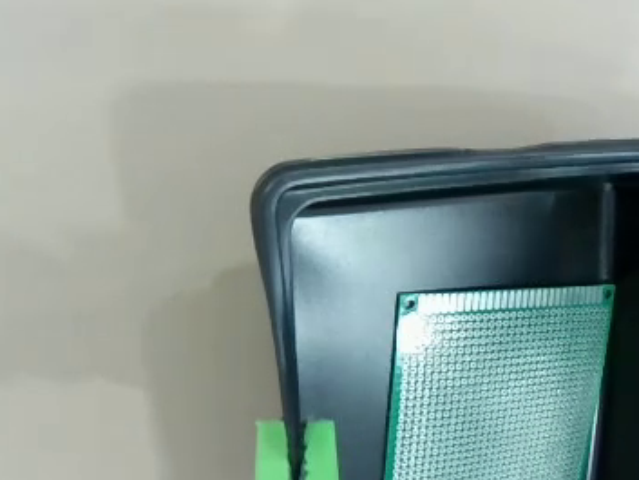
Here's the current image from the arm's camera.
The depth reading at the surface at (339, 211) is 16.0 cm.
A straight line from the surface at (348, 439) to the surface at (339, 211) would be 6.2 cm long.
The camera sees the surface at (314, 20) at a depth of 18.1 cm.
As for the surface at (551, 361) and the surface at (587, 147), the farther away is the surface at (551, 361).
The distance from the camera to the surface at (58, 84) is 17.1 cm.
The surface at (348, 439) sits 17.2 cm from the camera.
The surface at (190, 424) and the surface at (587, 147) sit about 13.8 cm from each other.
